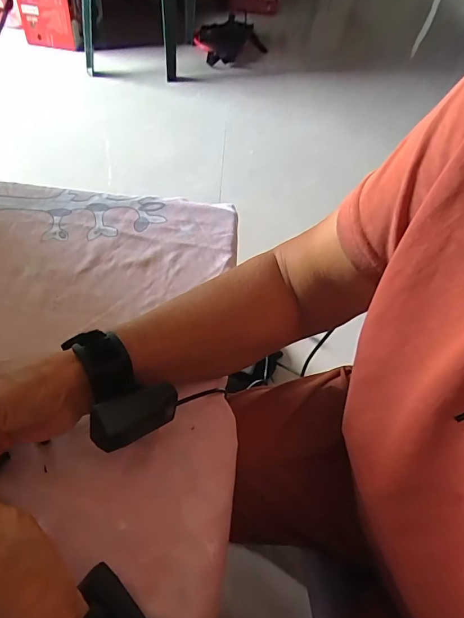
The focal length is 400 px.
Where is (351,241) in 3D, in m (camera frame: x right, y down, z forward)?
(0.078, -0.042, 0.317)

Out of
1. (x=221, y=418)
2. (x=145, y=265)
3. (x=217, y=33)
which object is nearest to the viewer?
(x=221, y=418)

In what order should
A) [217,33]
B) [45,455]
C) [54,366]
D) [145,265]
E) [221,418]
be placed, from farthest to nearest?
[217,33] > [145,265] > [221,418] > [45,455] > [54,366]

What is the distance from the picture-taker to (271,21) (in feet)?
6.649

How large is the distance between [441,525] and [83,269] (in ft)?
1.227

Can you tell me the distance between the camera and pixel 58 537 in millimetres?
257

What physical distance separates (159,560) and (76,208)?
1.279 ft

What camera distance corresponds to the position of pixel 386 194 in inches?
11.73

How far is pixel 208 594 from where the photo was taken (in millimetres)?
261

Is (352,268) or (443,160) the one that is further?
(352,268)

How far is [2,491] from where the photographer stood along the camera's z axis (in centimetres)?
26.7

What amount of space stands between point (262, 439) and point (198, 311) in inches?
5.43

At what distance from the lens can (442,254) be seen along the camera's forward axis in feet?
0.863

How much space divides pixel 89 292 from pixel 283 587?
626 mm

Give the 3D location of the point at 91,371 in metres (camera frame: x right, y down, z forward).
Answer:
(-0.106, 0.049, 0.274)

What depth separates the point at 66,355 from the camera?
27.4cm

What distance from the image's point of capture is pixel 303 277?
35.6 cm

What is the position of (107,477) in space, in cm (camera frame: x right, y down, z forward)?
(-10.4, 14.1, 29.3)

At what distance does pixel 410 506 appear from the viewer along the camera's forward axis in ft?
0.893

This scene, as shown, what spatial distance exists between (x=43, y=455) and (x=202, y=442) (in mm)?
136

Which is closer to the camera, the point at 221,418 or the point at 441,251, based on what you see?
the point at 441,251

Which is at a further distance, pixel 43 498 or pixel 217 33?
pixel 217 33

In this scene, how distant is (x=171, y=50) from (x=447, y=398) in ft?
5.939
